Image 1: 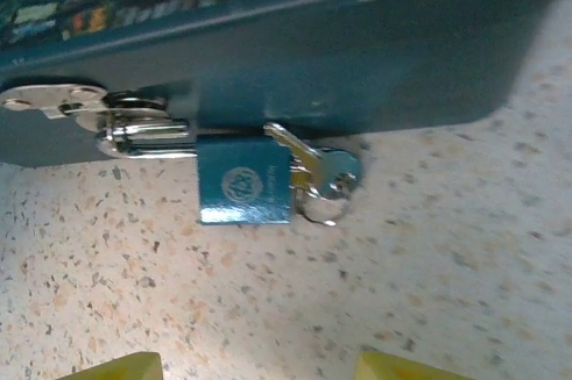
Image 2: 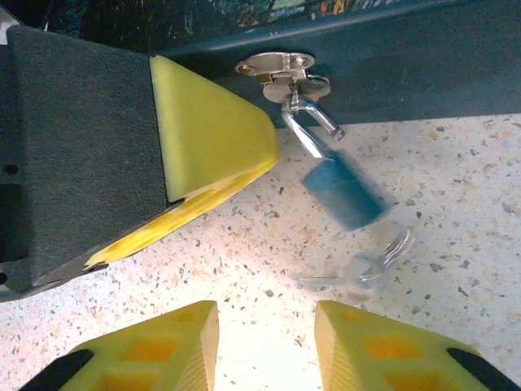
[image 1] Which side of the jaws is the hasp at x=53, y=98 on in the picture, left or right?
left
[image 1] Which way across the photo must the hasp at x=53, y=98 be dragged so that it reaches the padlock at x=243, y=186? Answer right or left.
right
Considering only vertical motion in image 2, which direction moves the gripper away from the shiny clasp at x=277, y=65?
down
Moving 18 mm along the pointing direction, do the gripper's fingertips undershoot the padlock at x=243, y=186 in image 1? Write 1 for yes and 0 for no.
1
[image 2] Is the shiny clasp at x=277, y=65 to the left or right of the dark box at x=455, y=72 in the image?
left
